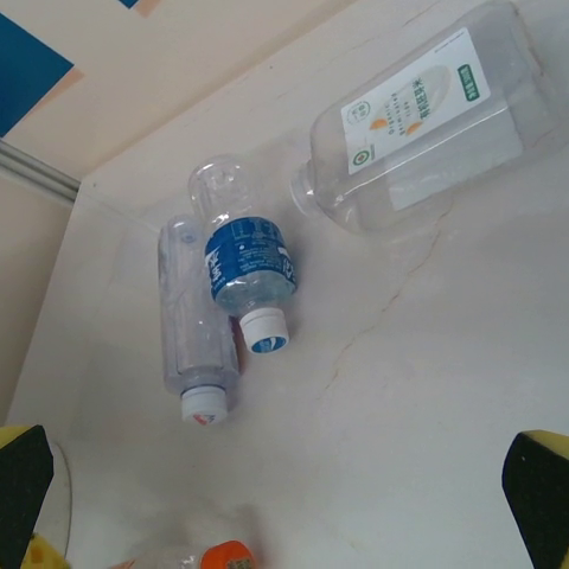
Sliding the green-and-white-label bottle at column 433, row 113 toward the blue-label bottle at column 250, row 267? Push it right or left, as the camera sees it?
left
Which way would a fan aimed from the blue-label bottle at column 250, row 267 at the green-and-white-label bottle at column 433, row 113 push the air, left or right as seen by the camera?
right
